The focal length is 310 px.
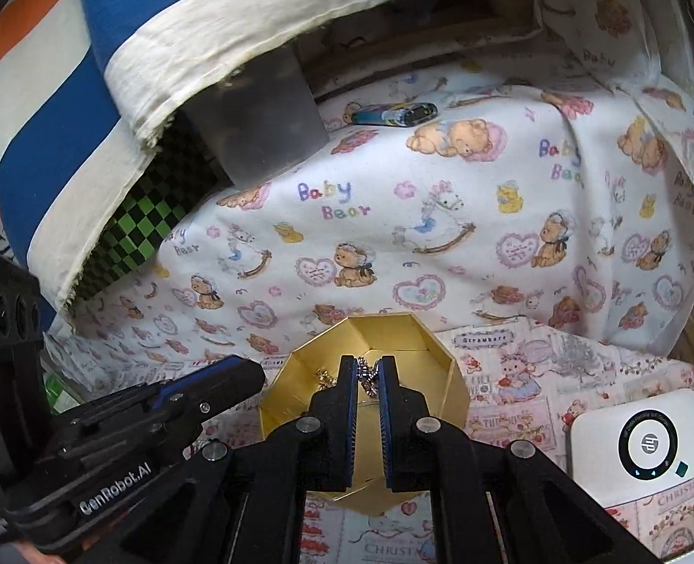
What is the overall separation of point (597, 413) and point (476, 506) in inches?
5.23

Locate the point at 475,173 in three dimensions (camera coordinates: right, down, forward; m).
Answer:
(0.062, -0.054, 0.134)

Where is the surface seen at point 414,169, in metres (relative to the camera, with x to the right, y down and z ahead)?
(0.033, -0.055, 0.140)

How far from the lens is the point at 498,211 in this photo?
14.5 cm

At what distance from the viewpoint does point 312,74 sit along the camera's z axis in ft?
0.737

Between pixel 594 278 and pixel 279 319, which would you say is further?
pixel 279 319

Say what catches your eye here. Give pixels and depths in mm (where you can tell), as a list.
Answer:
- gold octagonal box [407, 333]: 197 mm
- silver chain [364, 378]
- striped towel [118, 49]
- grey container [263, 119]: 160 mm

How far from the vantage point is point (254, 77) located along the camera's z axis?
144mm

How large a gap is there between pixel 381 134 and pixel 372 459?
0.182 meters

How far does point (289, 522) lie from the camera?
0.151 feet

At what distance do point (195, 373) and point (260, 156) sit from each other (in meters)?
0.131

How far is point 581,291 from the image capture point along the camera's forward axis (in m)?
0.163

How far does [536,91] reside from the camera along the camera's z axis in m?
0.113

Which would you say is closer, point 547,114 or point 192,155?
point 547,114

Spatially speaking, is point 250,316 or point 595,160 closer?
point 595,160

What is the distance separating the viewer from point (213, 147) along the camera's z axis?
177mm

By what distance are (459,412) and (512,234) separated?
102 millimetres

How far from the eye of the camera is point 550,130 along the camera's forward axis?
4.41 inches
